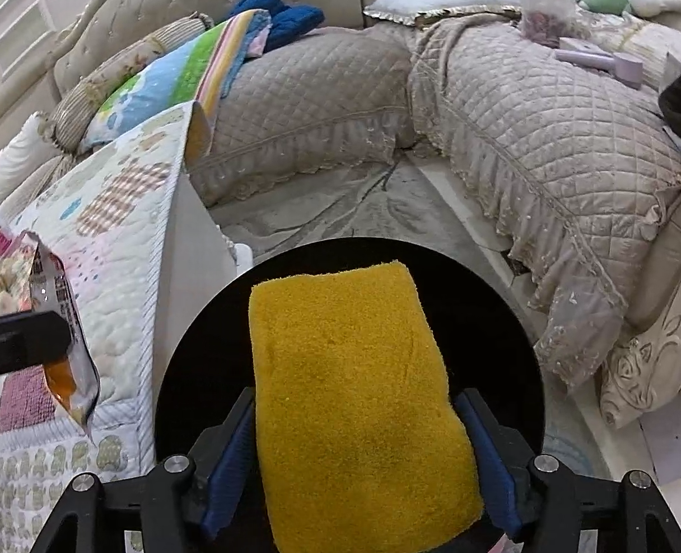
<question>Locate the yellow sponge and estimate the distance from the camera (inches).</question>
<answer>(358, 413), 3.6 inches</answer>
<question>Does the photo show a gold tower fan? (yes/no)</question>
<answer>no</answer>
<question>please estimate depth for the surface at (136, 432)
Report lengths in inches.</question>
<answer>5.8 inches</answer>
